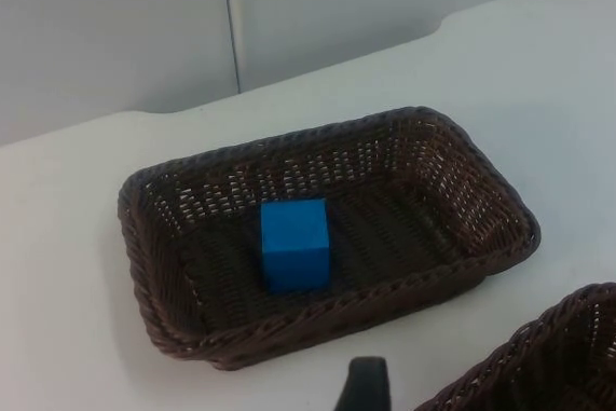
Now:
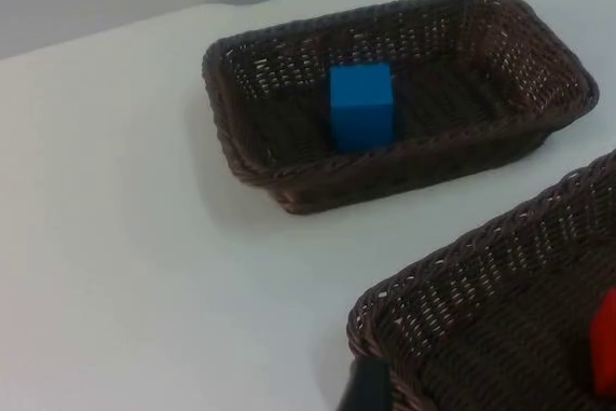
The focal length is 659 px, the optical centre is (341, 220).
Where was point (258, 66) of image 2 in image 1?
[181, 196]
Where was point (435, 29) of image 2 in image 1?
[369, 151]
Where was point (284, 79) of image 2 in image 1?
[210, 208]
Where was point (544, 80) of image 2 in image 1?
[483, 211]
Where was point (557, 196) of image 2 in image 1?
[507, 357]
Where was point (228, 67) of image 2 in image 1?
[147, 202]
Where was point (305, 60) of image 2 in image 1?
[234, 188]
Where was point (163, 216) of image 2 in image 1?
[73, 377]
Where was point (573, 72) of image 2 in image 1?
[513, 209]
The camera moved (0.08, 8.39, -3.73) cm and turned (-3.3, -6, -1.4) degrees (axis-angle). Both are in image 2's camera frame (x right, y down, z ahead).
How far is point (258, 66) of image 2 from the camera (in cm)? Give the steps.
Match in image 1: (181, 196)
Lens distortion: small
Corrected for the turn = (181, 196) rotated by (3.3, 6, 1.4) degrees = (253, 156)
Disparity in y = 156 - 66 = 90 px
Pixels from centre = 156 - 220 = -64 px
Depth = (focal length · move down - pixels from centre · move ahead) / disparity = (659 · 8.39 - (-64) · (-3.73)) / 90 = (5529.01 - 238.72) / 90 = 5290.29 / 90 = 58.8 cm
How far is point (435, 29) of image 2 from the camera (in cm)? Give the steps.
Match in image 1: (369, 151)
Lens distortion: small
Corrected for the turn = (369, 151) rotated by (3.3, 6, 1.4) degrees = (441, 113)
Disparity in y = 113 - 29 = 84 px
Pixels from centre = 113 - 220 = -107 px
Depth = (focal length · move down - pixels from centre · move ahead) / disparity = (659 · 8.39 - (-107) · (-3.73)) / 84 = (5529.01 - 399.11) / 84 = 5129.9 / 84 = 61.1 cm
